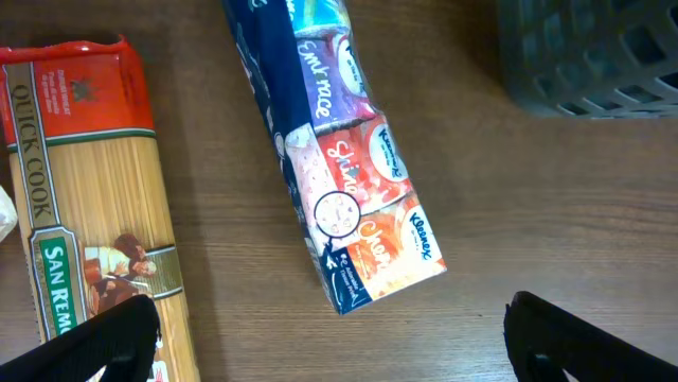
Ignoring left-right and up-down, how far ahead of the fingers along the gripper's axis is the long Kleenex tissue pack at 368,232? around 3.9 in
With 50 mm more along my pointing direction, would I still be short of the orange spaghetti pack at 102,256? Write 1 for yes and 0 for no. 1
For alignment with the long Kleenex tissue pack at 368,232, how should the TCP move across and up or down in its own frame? 0.7 in right, 1.5 in down
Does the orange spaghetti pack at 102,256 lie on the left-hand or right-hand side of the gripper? left
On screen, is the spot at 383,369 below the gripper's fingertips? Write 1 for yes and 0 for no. 1
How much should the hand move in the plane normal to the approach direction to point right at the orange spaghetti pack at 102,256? 5.7 in left, 2.1 in down
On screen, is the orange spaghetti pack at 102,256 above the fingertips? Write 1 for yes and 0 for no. 1
